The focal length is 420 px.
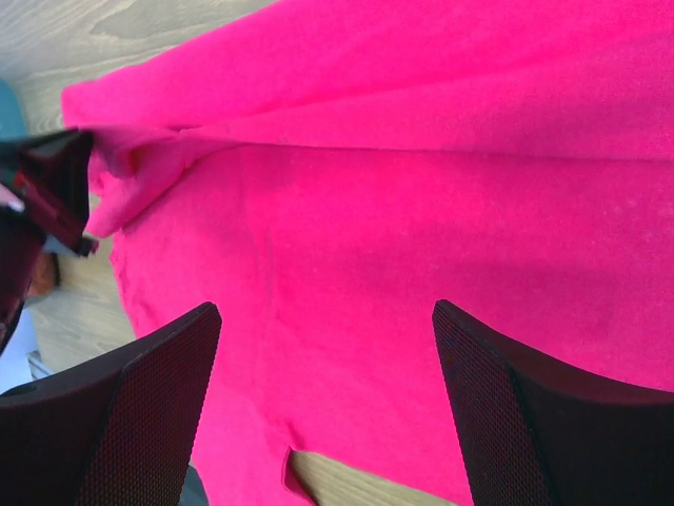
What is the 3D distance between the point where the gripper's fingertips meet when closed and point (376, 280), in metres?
0.122

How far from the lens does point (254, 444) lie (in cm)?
38.4

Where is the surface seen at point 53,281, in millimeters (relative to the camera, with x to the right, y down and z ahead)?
(-397, 36, 571)

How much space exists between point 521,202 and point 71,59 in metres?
0.472

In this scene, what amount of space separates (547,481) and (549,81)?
0.178 m

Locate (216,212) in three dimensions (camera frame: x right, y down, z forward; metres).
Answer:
(-0.101, -0.036, 0.344)

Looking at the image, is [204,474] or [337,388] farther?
[204,474]

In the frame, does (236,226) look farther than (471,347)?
Yes

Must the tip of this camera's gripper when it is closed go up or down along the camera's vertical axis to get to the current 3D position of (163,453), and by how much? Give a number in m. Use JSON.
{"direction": "down", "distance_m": 0.031}

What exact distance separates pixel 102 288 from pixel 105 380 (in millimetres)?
491

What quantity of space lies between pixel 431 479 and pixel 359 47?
275 millimetres

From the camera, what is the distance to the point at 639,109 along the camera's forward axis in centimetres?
17.2

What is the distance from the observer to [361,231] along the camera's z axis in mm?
265

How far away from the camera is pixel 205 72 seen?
312 mm

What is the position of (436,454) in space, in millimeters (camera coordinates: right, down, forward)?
(63, 129, 269)

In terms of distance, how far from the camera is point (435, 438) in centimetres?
26.7

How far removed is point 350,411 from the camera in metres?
0.305

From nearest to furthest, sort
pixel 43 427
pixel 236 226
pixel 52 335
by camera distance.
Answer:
pixel 43 427, pixel 236 226, pixel 52 335

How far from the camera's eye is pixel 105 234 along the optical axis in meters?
0.427

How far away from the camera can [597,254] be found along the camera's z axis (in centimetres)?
19.3

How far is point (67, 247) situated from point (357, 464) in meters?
0.256

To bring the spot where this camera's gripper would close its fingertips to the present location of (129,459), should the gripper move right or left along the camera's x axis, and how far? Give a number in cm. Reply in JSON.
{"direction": "left", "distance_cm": 4.0}

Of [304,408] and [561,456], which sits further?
[304,408]

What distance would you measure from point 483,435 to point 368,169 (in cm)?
18.1

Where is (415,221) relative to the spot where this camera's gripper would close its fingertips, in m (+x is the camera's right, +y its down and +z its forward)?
(0.050, -0.039, 0.094)

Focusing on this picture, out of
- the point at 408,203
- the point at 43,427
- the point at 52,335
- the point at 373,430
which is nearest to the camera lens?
the point at 43,427

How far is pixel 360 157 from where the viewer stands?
254 mm
